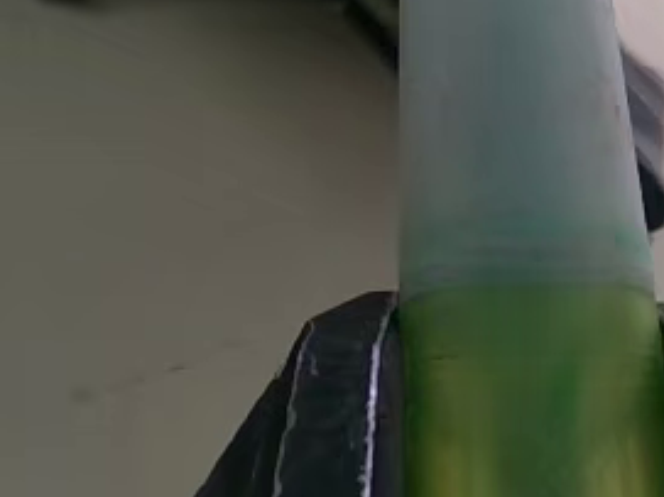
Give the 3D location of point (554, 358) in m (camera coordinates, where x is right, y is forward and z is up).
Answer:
(0.020, 0.085, -0.010)

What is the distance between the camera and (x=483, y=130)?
9.7 cm

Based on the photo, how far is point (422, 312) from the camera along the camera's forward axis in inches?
3.55

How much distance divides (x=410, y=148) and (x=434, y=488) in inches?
1.40

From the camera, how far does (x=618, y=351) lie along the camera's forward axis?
0.085 meters

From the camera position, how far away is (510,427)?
8.3 cm

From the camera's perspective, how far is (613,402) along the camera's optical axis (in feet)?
0.272

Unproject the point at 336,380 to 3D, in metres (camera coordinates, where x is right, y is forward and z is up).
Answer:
(0.001, 0.077, -0.010)

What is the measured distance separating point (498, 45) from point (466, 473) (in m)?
0.046

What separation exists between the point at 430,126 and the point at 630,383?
0.034 m

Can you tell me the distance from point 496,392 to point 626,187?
2.5cm

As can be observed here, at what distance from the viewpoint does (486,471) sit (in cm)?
8.2

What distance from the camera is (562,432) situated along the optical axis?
8.2 centimetres

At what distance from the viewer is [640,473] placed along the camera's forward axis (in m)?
0.080

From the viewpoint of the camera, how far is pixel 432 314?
0.090m

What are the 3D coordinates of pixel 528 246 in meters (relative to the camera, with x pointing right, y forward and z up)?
(0.019, 0.090, 0.000)
